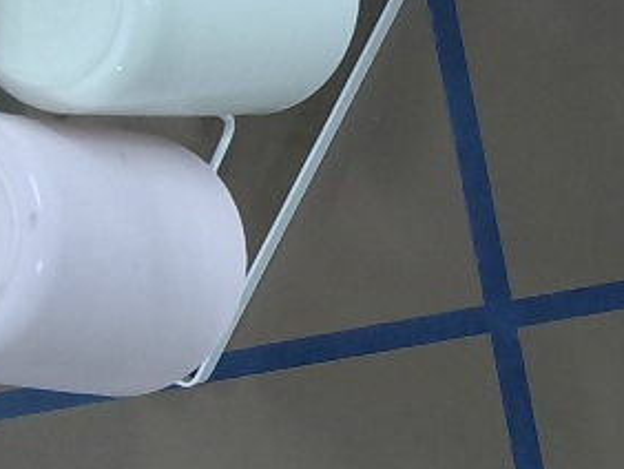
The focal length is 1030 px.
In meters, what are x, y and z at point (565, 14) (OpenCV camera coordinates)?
(0.091, -0.079, 0.363)

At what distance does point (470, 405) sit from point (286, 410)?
6.6 centimetres

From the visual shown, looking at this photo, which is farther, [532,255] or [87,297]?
[532,255]

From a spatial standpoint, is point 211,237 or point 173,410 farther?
point 173,410

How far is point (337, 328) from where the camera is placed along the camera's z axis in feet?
1.22

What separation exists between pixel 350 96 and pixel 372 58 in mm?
16

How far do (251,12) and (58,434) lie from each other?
8.14 inches

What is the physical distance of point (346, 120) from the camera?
0.38 metres

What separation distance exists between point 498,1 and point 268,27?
0.14 meters

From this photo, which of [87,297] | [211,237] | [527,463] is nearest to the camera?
[87,297]

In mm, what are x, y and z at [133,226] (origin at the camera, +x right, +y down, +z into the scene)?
(-41, -2, 246)

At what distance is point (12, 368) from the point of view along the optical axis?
0.24m

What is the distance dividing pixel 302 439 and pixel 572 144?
0.14m

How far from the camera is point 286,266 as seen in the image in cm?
37.8

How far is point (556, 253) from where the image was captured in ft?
1.18

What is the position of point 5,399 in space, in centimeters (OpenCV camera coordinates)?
(-11.3, 6.1, 39.7)

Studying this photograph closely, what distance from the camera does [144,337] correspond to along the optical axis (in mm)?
259

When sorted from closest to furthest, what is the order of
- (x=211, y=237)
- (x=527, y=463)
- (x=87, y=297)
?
(x=87, y=297), (x=211, y=237), (x=527, y=463)

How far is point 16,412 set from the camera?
1.297 feet

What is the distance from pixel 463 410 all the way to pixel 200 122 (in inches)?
5.60

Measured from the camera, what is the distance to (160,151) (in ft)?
0.91

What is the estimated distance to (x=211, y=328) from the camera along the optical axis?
0.923ft

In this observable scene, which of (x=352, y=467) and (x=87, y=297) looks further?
(x=352, y=467)
